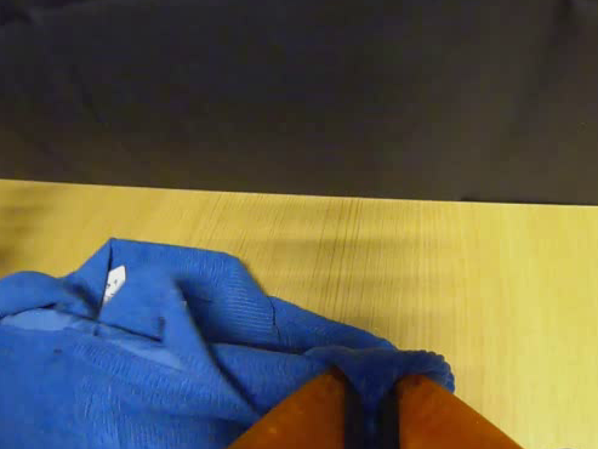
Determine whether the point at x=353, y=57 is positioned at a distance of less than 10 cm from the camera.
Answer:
No.
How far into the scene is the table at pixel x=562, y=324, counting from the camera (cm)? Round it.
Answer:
23
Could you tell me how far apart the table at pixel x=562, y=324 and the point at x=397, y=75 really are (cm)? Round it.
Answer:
23
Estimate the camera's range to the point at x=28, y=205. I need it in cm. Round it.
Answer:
44
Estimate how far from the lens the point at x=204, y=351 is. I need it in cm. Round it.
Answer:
21
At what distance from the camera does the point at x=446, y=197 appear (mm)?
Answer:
320
